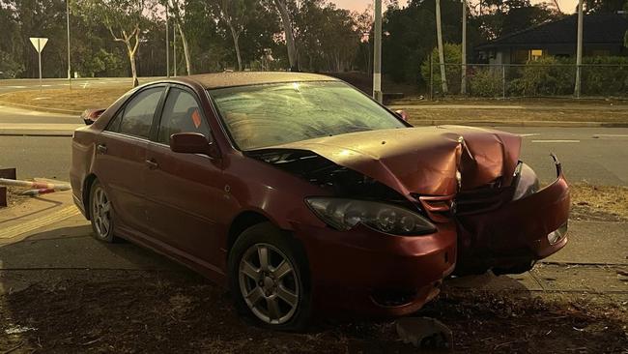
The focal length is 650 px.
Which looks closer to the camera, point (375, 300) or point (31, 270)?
point (375, 300)

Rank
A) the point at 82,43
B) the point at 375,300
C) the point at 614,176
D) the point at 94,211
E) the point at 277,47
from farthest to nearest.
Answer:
the point at 82,43
the point at 277,47
the point at 614,176
the point at 94,211
the point at 375,300

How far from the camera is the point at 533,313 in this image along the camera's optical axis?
3912 millimetres

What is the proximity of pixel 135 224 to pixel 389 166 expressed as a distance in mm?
2325

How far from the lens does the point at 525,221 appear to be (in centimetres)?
372

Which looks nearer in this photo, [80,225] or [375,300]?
[375,300]

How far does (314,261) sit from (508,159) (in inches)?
53.5

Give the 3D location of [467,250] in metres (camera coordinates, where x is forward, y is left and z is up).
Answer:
(3.55, -0.84, -0.40)

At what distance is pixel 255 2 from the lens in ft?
159

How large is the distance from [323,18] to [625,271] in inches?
2231

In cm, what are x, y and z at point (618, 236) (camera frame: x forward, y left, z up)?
(566, -265, -52)

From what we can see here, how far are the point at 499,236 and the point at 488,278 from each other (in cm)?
104

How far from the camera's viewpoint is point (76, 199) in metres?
5.91

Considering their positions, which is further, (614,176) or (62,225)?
(614,176)

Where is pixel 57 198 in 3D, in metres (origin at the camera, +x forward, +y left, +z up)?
(7.61, 3.00, -0.25)

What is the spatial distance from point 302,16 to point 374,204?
56980 mm

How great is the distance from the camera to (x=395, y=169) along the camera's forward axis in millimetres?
3393

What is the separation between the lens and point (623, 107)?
79.1 feet

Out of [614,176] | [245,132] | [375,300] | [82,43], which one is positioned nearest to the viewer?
[375,300]

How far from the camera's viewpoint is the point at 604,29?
40.1m

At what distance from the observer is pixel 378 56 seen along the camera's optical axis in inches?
673

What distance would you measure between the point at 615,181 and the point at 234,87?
6473mm

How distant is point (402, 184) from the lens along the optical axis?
3.36 metres
